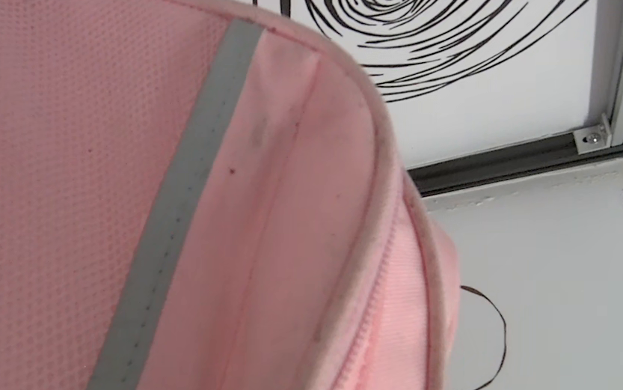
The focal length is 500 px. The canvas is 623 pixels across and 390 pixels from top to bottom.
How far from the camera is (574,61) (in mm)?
520

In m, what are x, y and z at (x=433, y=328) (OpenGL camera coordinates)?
(0.032, -0.035, -0.141)

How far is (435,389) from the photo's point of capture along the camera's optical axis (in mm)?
138

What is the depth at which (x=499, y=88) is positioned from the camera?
1.817 feet

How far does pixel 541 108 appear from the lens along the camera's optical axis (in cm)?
58.8

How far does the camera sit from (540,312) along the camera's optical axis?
1.992 ft

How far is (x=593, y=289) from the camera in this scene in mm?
597

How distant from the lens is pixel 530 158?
64.9cm

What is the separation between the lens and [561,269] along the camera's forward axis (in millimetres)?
616

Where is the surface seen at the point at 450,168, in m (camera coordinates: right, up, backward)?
(0.173, 0.029, -0.677)

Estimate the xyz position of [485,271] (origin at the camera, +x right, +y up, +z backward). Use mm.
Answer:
(208, -91, -645)

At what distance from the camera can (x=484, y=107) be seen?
58.1 cm
